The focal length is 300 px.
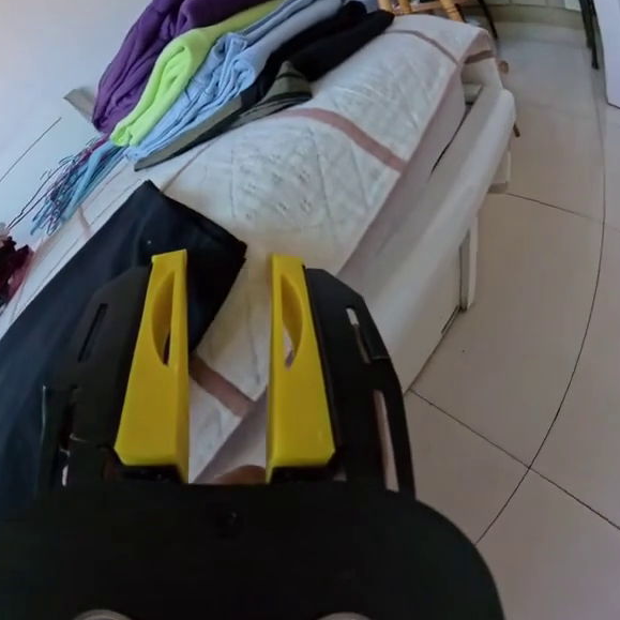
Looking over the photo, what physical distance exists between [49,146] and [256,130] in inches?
87.15

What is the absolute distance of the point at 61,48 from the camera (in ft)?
3.507

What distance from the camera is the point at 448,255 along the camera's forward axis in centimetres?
26.4

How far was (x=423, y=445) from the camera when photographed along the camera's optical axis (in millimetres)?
574

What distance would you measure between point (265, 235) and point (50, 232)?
0.806 meters

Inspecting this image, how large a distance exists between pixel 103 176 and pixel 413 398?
36.20 inches

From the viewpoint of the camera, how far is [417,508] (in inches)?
2.12

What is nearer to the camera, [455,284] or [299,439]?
[299,439]

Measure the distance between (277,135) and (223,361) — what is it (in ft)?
0.517

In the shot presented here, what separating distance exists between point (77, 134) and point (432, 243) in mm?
2309

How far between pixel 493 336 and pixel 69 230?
2.998ft

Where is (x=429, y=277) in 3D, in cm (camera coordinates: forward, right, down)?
(25.1, 10.3, -2.6)

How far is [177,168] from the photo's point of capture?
250 millimetres

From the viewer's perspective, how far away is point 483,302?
2.265 feet

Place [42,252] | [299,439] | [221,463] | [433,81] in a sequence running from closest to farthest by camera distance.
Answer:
1. [299,439]
2. [221,463]
3. [433,81]
4. [42,252]

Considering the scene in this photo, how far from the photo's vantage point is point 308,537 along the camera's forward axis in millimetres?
46

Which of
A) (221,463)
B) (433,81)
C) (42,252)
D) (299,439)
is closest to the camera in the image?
(299,439)

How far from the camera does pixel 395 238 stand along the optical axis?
0.729 feet

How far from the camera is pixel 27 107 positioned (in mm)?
1097

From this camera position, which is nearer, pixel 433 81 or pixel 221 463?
pixel 221 463

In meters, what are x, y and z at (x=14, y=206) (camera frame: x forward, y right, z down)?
(1.267, -1.942, -0.712)

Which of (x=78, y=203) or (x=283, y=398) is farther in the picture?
(x=78, y=203)

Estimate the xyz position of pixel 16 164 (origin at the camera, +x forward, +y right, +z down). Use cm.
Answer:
(119.0, -189.5, -99.9)
